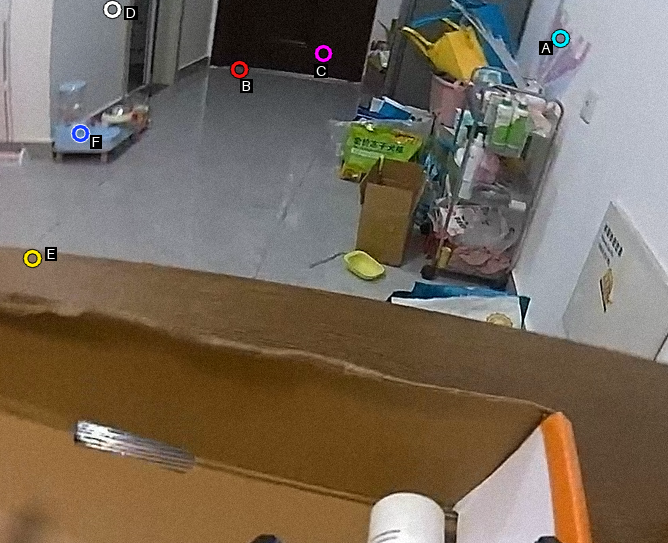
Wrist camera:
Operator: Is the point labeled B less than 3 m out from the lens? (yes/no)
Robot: no
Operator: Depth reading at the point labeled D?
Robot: approximately 2.75 m
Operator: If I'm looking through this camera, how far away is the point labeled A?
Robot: approximately 1.84 m
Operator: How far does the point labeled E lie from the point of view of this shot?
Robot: approximately 0.37 m
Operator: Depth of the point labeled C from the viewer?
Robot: approximately 4.33 m
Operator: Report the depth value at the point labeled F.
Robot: approximately 2.48 m
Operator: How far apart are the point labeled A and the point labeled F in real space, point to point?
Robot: approximately 2.01 m
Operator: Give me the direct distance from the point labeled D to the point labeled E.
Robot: approximately 2.93 m
